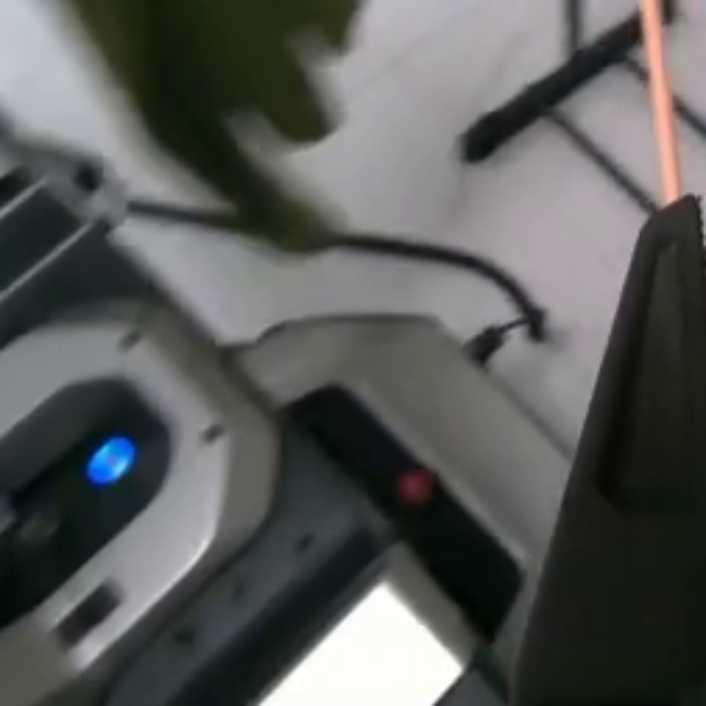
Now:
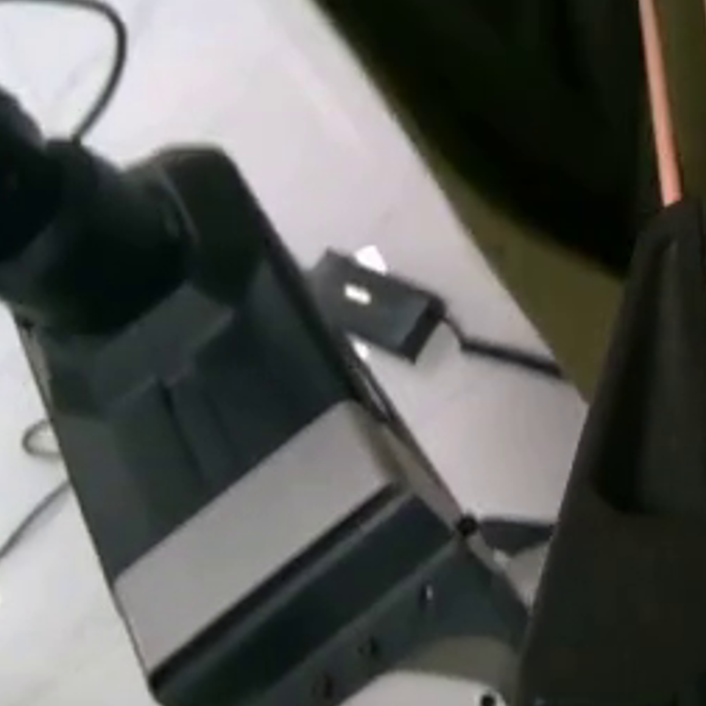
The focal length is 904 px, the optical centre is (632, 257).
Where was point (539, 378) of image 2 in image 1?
[212, 233]
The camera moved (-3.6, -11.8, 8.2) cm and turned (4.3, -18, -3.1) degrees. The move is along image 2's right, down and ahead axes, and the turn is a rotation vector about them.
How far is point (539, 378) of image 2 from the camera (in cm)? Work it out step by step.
Same point in image 1: (212, 233)
Lens distortion: small
Without the rotation = (212, 233) rotated by (-4.3, 18, 3.1) degrees = (522, 287)
Parallax in y = 287 - 378 = -91 px
Pixels from centre = 287 - 257 = 30 px
Depth = (focal length × move down - pixels from centre × move ahead) / parallax = (904 × (-11.8) - 30 × 8.2) / (-91) = (-10667.2 - 246) / (-91) = -10913.2 / (-91) = 119.9 cm
